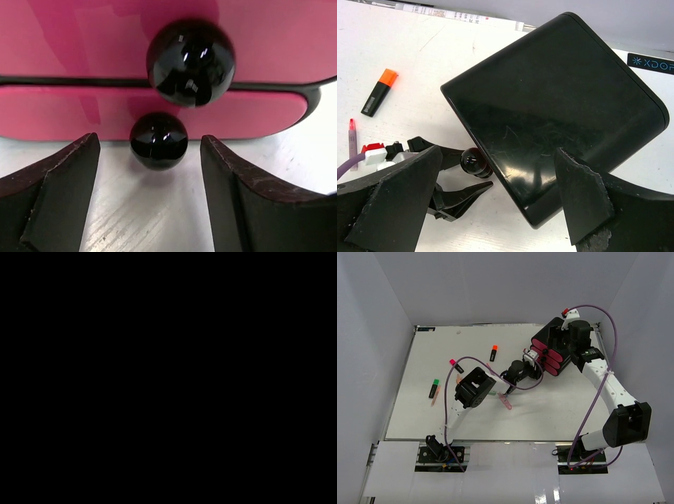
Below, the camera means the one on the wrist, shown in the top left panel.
Q1. Check whether the drawer knob at (158, 141) sits less than 1 cm away from the jaw tips.
(A) Yes
(B) No
A1. B

